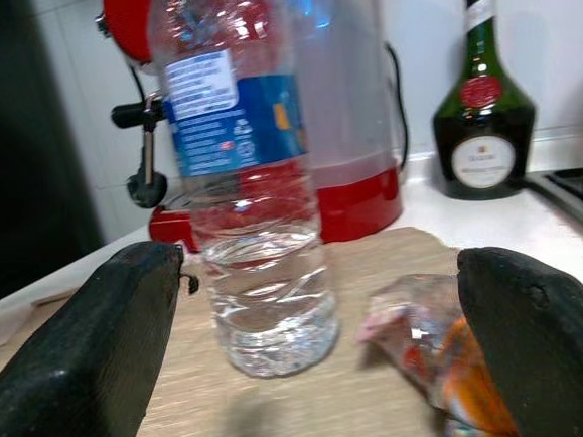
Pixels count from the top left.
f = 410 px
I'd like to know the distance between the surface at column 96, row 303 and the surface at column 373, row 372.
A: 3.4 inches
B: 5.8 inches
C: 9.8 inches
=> B
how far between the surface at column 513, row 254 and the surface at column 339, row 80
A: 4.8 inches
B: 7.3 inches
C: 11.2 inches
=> C
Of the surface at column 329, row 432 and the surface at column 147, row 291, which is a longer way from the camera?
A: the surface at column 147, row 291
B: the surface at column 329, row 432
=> B
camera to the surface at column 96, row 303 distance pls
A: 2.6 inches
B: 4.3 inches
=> A
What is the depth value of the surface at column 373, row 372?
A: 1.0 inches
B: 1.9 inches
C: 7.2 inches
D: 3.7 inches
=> C
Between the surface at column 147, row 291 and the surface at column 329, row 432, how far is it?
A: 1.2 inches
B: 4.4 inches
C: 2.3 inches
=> B
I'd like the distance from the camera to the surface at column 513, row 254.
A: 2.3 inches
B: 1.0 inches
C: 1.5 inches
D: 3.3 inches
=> D
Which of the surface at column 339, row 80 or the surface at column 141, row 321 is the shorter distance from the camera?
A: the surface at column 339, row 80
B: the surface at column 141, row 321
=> B
